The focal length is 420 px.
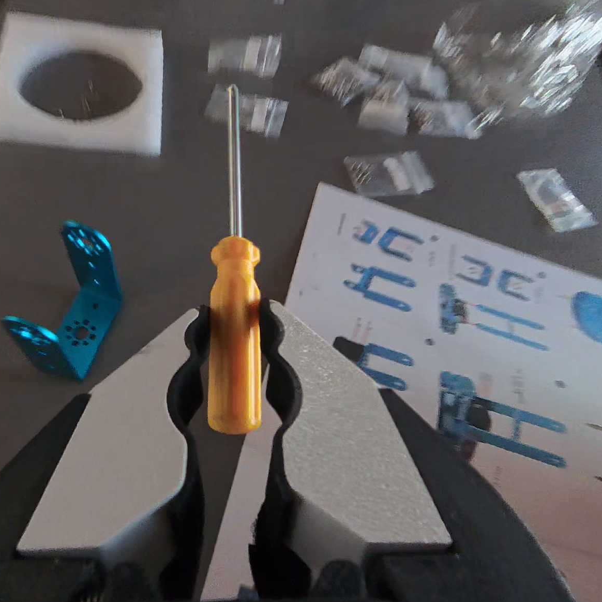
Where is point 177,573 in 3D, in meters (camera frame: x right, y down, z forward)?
(-0.059, 0.129, 0.177)

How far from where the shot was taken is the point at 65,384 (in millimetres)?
205

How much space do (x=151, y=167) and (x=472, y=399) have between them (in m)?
0.26

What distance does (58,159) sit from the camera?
0.28 m

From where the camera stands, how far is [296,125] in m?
0.36

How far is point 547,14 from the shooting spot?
559 mm

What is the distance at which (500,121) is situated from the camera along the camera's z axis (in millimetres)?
432

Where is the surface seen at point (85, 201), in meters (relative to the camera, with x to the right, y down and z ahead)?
(-0.145, -0.065, 0.266)

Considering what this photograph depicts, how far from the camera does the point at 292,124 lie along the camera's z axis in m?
0.36

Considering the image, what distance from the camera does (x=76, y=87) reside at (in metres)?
0.31

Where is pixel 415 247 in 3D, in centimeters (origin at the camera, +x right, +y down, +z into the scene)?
(7.9, -3.6, 32.5)

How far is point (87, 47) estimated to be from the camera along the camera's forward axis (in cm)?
33.1

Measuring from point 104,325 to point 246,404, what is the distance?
13.5cm

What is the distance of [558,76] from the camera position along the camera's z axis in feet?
1.57

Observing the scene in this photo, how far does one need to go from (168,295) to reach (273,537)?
0.15 meters
